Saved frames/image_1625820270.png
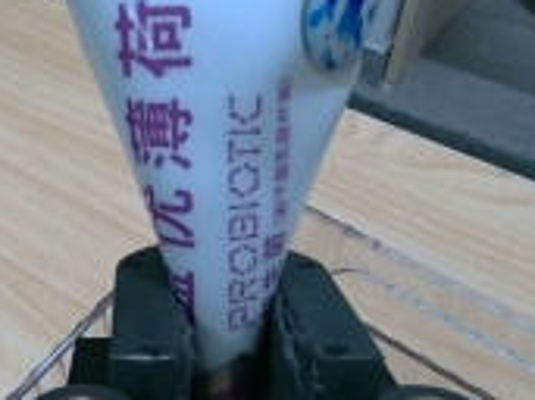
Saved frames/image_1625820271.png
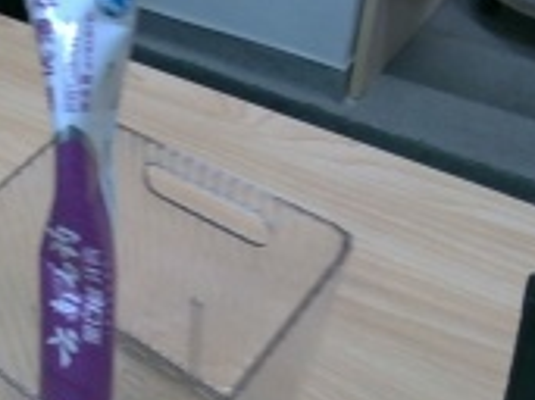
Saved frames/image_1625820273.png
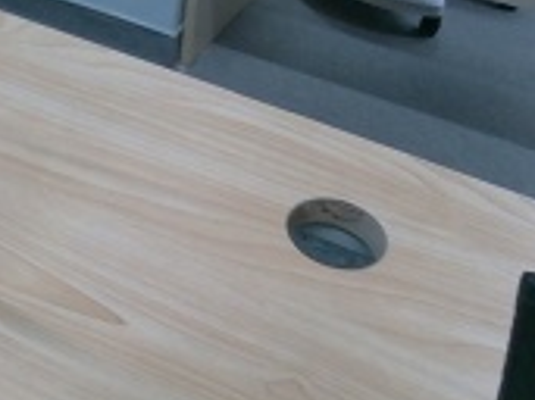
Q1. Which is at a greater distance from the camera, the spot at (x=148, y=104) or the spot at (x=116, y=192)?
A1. the spot at (x=148, y=104)

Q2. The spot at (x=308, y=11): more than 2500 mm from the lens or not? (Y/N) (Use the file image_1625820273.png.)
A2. N

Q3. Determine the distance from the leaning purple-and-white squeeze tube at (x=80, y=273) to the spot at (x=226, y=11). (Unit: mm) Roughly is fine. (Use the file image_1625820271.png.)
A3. 1393 mm

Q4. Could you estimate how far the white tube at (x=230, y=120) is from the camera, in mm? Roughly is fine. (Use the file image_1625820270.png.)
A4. 74 mm

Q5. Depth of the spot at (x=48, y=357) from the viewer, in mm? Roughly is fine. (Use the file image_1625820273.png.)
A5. 256 mm

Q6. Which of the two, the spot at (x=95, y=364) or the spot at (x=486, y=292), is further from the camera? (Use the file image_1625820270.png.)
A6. the spot at (x=486, y=292)

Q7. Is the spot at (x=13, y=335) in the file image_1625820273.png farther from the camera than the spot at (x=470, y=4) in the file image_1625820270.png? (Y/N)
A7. N

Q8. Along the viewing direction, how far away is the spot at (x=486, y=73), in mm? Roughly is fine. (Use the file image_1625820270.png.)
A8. 1478 mm

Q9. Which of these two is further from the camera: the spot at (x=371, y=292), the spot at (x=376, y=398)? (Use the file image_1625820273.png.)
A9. the spot at (x=371, y=292)

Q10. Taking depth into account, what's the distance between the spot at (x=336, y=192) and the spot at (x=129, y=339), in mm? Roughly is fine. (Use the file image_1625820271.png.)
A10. 156 mm

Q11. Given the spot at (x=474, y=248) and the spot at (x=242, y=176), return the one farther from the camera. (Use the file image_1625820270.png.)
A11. the spot at (x=474, y=248)

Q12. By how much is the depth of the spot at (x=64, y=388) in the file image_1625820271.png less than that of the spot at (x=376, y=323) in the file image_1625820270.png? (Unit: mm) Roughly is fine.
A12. 37 mm

